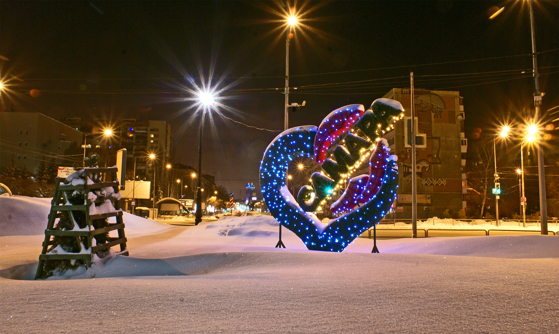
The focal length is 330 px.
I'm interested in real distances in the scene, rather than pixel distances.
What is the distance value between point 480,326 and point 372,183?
6802 mm

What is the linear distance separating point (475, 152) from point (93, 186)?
58.8 m

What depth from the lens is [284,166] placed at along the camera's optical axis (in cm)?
1085

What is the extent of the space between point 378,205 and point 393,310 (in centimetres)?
617

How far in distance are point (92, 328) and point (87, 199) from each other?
4.37 metres

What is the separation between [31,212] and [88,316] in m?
14.0

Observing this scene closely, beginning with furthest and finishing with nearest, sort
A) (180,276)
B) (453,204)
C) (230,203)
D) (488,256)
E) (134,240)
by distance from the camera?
(453,204)
(230,203)
(134,240)
(488,256)
(180,276)

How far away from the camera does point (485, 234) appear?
902 inches

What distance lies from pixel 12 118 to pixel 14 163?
16.3m

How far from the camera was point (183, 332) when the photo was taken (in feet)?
10.0

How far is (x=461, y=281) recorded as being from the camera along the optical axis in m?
4.65

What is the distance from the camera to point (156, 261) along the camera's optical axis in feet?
24.1

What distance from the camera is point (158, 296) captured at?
3963 mm

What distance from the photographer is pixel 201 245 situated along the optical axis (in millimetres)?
11359

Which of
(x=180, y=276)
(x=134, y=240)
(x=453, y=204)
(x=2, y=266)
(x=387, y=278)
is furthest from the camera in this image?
(x=453, y=204)

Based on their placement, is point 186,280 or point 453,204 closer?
point 186,280

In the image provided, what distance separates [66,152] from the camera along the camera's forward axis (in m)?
74.6

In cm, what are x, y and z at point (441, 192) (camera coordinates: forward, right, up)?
(5334, 2643, -421)

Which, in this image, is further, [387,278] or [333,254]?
[333,254]

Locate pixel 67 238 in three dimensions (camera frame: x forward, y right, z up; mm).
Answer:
(6844, -4440, -1504)

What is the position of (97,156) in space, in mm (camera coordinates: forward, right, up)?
(8305, -4625, 256)

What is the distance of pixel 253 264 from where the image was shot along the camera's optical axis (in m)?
6.98

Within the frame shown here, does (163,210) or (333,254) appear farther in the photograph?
(163,210)
